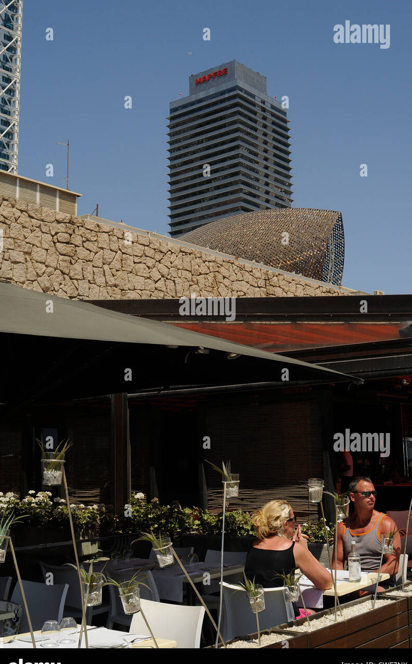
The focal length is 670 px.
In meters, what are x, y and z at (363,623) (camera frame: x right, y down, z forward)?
(0.82, 1.51, 3.47)

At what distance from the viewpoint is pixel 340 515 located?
4202mm

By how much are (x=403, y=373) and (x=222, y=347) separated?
315 centimetres

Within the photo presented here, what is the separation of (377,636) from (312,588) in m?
0.84

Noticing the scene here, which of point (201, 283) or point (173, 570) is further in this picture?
point (201, 283)

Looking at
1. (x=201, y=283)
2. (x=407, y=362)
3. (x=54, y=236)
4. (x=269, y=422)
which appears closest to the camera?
(x=407, y=362)

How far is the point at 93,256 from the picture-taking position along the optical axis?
42.1 feet

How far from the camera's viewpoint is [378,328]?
7644 mm

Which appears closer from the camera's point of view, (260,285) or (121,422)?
(121,422)

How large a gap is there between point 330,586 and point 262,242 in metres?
27.5

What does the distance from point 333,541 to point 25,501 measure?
4778mm

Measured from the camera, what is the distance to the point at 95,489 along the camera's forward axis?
9.90 meters

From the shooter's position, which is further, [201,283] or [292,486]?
[201,283]

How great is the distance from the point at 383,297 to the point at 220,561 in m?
3.46

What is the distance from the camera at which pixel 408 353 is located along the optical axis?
6.53 m

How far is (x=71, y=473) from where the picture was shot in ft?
33.6

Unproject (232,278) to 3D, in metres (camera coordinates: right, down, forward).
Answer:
(0.64, -1.28, 15.99)

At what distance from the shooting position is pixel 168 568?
18.3ft

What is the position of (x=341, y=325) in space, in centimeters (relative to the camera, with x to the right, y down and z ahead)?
(164, -8, 811)

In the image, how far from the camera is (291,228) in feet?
104

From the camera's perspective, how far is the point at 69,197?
1310cm

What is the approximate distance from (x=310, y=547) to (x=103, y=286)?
737 centimetres

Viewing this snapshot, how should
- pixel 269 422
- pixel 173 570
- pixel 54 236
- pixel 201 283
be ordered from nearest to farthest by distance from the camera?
pixel 173 570 < pixel 269 422 < pixel 54 236 < pixel 201 283
